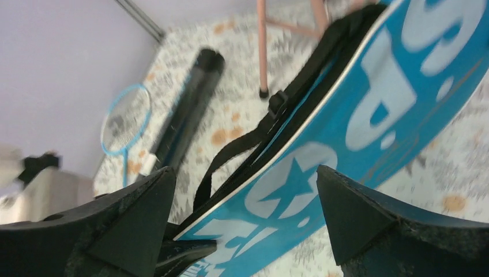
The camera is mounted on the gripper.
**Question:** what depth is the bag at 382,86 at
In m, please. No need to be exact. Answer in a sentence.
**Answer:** Measured from the camera, the bag at 382,86 is 0.20 m away.

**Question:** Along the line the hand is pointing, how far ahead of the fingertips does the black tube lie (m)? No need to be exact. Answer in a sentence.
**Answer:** The approach depth from the fingertips to the black tube is about 0.28 m.

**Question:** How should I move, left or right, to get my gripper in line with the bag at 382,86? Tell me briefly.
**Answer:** The bag at 382,86 is positioned to the gripper's right.

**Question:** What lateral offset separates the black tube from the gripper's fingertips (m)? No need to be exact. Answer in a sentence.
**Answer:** Relative to the jaws, the side-to-side position of the black tube is 0.14 m to the left.

